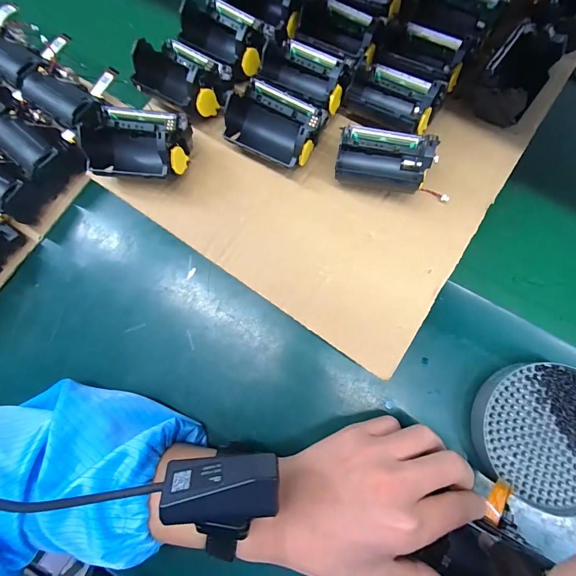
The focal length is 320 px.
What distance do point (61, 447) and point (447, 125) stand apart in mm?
393

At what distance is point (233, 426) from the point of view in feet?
0.931

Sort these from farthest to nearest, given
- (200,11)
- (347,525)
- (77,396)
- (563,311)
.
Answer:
(563,311), (200,11), (77,396), (347,525)

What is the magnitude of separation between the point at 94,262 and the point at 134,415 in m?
0.153

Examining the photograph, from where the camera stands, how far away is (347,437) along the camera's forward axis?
246mm

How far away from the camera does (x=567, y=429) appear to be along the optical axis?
0.267 m

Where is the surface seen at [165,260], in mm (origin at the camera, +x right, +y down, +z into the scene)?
(-118, -27, 313)

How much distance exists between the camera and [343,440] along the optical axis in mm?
245

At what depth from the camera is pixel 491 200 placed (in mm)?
276

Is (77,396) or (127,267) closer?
(77,396)

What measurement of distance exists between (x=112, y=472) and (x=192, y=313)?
0.439ft

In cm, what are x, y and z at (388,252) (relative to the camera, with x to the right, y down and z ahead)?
(8.1, -2.8, 26.1)

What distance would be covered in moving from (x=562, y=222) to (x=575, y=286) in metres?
0.064

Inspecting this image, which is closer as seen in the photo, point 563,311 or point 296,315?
point 296,315

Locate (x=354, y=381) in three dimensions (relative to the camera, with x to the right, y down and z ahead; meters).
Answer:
(0.059, 0.083, 0.289)

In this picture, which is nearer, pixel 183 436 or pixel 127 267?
pixel 183 436

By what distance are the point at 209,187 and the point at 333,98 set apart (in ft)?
0.402

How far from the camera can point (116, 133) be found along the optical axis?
0.849 ft

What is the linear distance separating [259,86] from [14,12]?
0.302 metres

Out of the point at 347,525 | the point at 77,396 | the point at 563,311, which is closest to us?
the point at 347,525

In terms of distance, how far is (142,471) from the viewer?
0.721ft

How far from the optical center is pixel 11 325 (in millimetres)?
301

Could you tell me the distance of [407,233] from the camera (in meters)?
0.265
